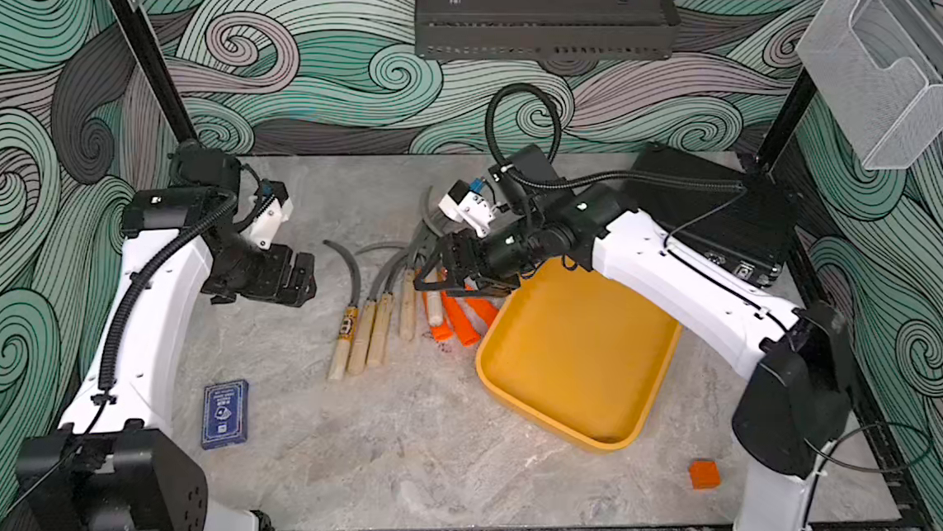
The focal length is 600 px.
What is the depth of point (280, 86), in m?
1.152
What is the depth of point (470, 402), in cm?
90.6
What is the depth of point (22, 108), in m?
0.785
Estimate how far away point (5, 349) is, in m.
0.755
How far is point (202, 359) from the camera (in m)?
0.951
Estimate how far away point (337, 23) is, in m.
1.055
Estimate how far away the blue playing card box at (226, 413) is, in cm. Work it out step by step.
True span ≈ 9.4 cm
Opposite edges: (226, 380), (226, 446)
Apparent span = 446 − 380 = 66 px
Distance = focal length × true span ÷ apparent span = 600 × 9.4 ÷ 66 = 85.5 cm
